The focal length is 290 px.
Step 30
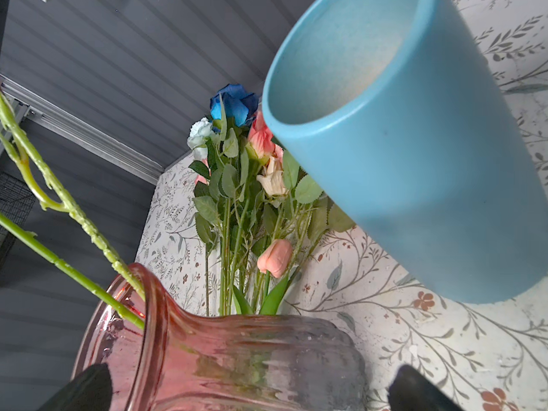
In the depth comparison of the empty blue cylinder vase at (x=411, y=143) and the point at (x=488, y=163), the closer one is the empty blue cylinder vase at (x=411, y=143).
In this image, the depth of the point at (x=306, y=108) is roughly 14.8 centimetres.
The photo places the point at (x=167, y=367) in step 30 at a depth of 13.3 centimetres.
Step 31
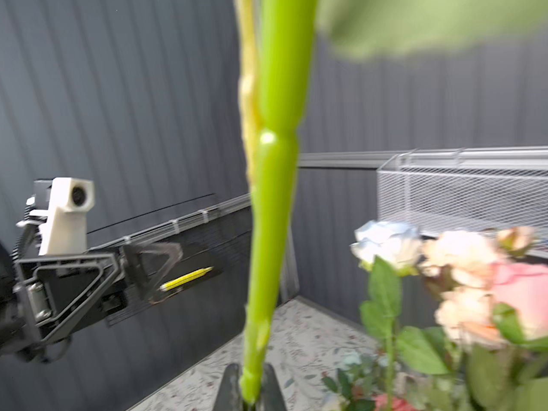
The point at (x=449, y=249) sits 28.4 centimetres from the camera.
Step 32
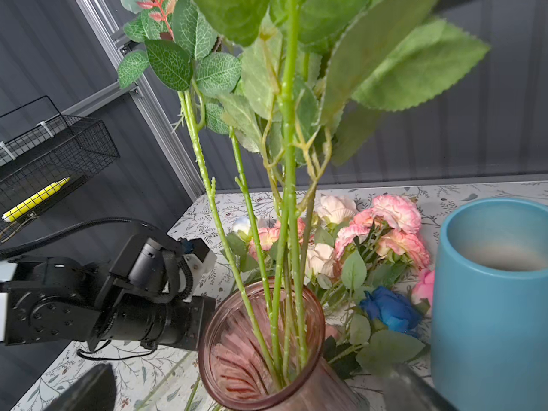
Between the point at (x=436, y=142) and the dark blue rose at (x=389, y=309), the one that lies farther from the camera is the point at (x=436, y=142).
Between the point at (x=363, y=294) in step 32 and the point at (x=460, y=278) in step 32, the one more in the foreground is the point at (x=460, y=278) in step 32.
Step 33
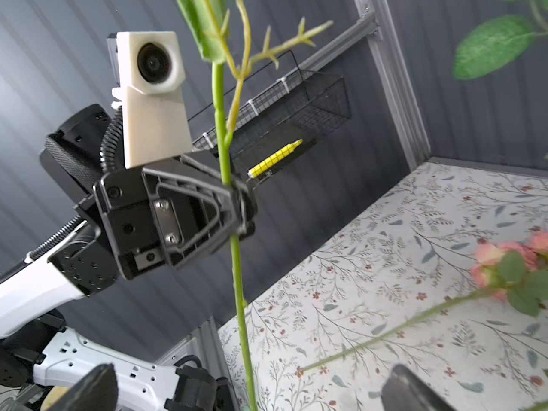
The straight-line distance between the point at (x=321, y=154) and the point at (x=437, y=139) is 31.6 centimetres.
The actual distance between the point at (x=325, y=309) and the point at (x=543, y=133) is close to 52.0 centimetres.
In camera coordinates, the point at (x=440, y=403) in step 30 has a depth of 7.8 centimetres.
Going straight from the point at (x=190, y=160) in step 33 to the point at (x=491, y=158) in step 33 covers 77.6 centimetres.
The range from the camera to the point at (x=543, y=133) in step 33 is 59.2 centimetres.
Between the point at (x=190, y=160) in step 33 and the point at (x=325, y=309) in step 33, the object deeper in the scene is the point at (x=325, y=309) in step 33.
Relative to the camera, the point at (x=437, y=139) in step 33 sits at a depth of 82.7 centimetres.
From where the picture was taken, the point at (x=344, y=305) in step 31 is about 90.1 centimetres away.
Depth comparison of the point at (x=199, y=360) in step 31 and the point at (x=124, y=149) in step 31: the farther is the point at (x=199, y=360) in step 31.
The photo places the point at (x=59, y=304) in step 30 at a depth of 66.9 centimetres.
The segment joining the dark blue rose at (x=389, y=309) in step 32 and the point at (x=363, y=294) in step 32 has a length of 5.6 centimetres.
